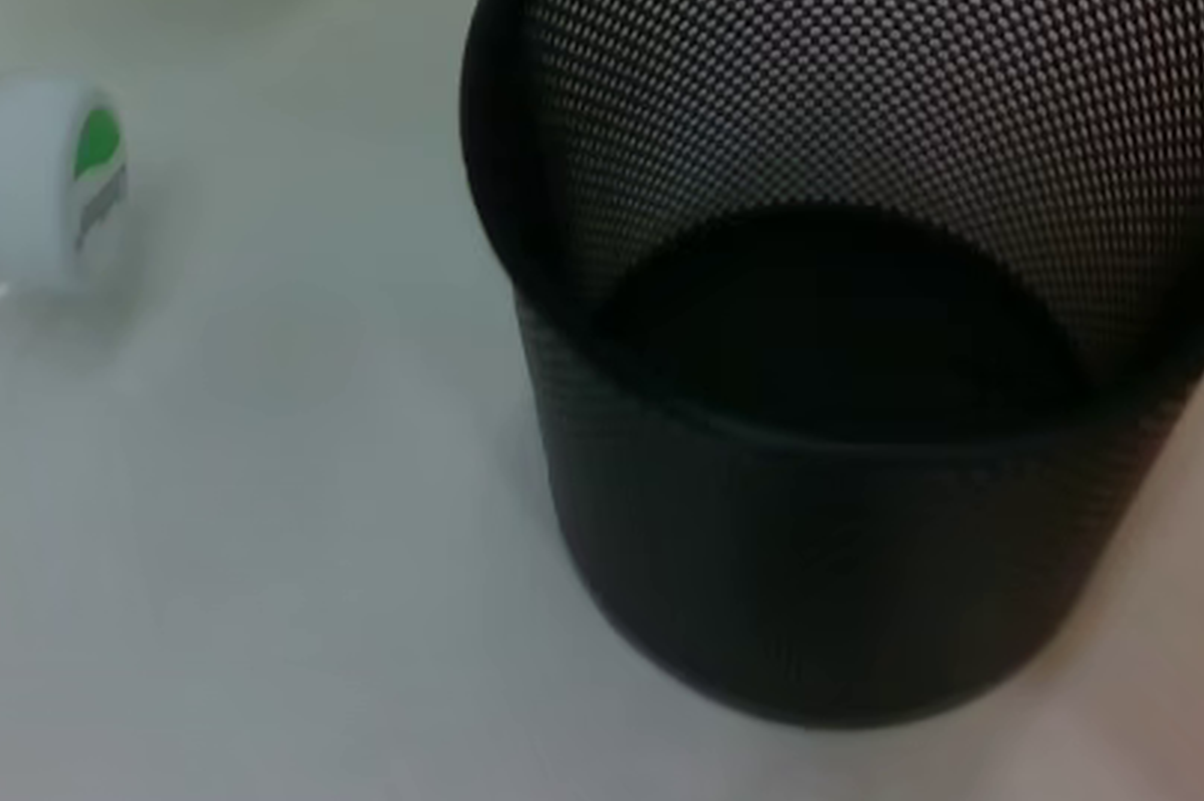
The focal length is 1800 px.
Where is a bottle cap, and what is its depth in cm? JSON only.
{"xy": [34, 177], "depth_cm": 26.3}
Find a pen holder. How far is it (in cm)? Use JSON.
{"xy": [883, 239], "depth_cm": 27.6}
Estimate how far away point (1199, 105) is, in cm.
19.7
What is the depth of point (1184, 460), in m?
0.258
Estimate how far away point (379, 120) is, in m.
0.308
